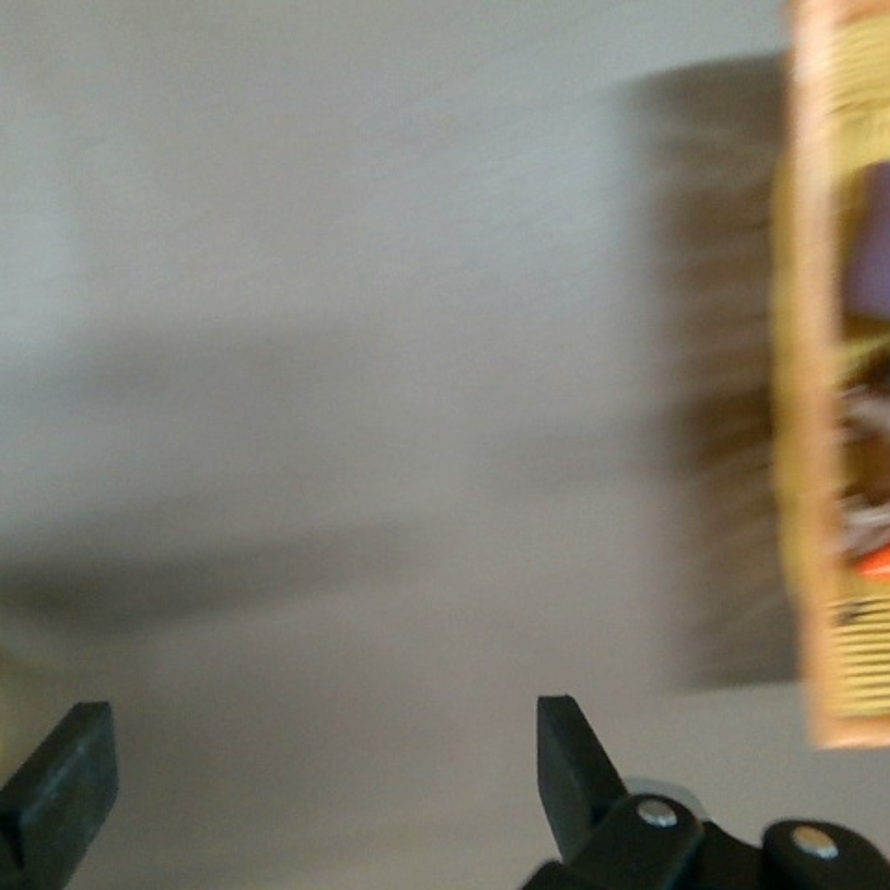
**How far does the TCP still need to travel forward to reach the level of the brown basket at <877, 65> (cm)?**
approximately 10.7 cm

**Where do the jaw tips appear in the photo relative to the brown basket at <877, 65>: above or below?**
below

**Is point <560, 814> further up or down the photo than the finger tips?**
down

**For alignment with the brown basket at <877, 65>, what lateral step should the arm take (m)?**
right by 0.188 m

